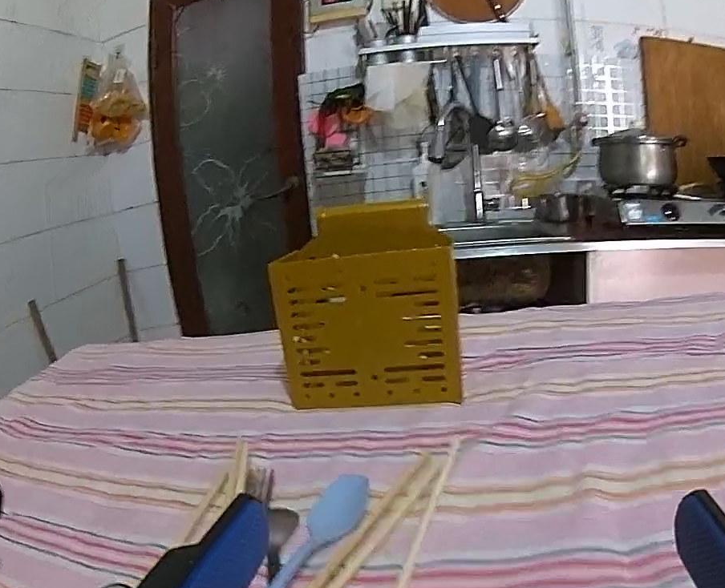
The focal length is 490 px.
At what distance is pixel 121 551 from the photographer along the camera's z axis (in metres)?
0.257

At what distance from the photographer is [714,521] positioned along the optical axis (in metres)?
0.072

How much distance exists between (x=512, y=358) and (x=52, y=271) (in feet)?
5.350

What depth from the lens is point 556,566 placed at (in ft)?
0.652

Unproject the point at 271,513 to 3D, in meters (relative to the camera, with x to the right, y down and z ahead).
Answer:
(-0.061, 0.132, 0.283)

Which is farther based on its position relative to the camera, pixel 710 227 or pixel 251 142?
pixel 251 142

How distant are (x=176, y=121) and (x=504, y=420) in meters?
1.831

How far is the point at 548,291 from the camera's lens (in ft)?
4.123

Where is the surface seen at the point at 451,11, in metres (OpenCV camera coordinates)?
(0.255, -0.992, 1.504)

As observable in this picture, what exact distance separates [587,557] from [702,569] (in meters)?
0.151

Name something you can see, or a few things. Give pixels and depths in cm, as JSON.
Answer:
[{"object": "light blue spatula", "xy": [336, 513], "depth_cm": 26.9}]

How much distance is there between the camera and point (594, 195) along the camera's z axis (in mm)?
1361

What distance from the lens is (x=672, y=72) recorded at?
1.415m

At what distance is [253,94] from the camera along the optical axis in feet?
5.606

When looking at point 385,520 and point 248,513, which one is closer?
point 248,513

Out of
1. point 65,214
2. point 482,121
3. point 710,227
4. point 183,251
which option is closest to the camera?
point 710,227

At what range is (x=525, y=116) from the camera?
1.499 m

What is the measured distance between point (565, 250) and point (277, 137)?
3.638ft
